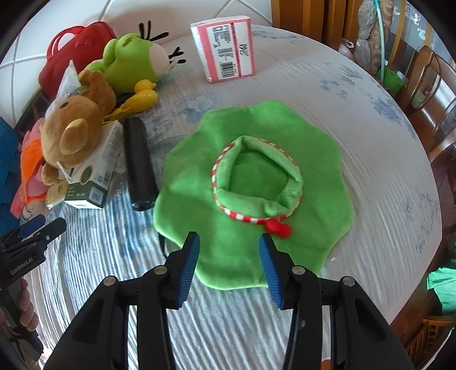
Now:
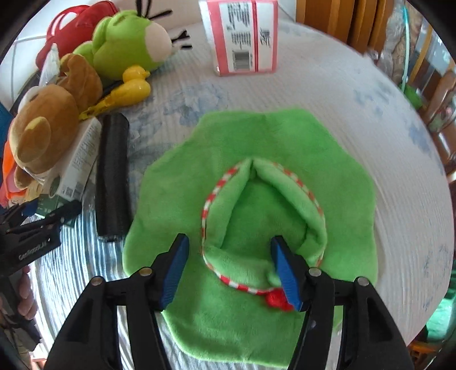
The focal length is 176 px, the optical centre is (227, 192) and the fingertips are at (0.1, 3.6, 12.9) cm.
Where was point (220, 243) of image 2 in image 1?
[227, 187]
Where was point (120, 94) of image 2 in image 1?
[134, 101]
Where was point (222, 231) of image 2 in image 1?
[227, 180]
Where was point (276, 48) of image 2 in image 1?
[253, 57]
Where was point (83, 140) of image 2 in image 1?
[109, 138]
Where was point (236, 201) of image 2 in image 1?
[234, 162]
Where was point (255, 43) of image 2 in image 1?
[236, 54]
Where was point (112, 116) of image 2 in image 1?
[131, 119]
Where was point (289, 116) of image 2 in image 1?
[267, 106]
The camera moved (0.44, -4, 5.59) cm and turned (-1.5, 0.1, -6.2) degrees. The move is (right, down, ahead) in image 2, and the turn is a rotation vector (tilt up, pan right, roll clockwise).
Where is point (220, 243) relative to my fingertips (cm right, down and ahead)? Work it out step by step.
Same point in image 1: (227, 187)
Lens distortion: small
Corrected for the turn = (227, 187) rotated by (1.5, -0.1, 6.2) degrees = (227, 182)
Shift in y = 182 - 243 = -61 px
Pixels from centre = 182 - 192 = -10 px
Depth = (focal length * move down - pixels from centre * move ahead) / shift = (176 * (-4) - (-10) * 5.59) / (-61) = (-704 - (-55.9)) / (-61) = -648.1 / (-61) = 10.6 cm
Right of the camera: about -0.5 cm
Down from the camera: about 3.2 cm
Offset = (right, down, depth) - fingertips = (-0.5, 3.2, 10.6) - (0.1, 3.6, 12.9) = (-0.6, -0.4, -2.3) cm
Is that point where the fingertips would close? maybe
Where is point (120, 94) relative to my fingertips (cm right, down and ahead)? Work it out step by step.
Same point in image 1: (134, 101)
Lens distortion: too large to triangulate
Depth by eye: about 17.1 cm
Right of the camera: about -13.9 cm
Down from the camera: about -12.7 cm
Offset = (right, down, depth) - fingertips = (-13.9, -12.7, 17.1) - (0.1, 3.6, 12.9) = (-14.0, -16.3, 4.2) cm
Is that point where the fingertips would close? no
